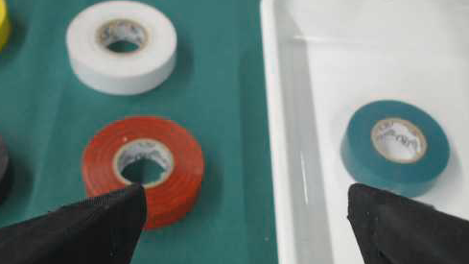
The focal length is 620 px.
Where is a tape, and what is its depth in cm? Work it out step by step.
Pixel: (363, 161)
Edge pixels: (345, 130), (447, 162)
Span in pixels = √((447 − 345)² + (162 − 130)²) = 107 px
Physical span ≈ 6.8 cm
Distance = focal length × physical span ÷ span in pixels = 620 × 6.8 ÷ 107 = 39.4 cm
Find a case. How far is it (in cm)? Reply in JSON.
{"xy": [282, 128], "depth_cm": 37.7}
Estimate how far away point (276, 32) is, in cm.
43.3
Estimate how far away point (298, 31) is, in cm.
47.4
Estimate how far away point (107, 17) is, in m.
0.440
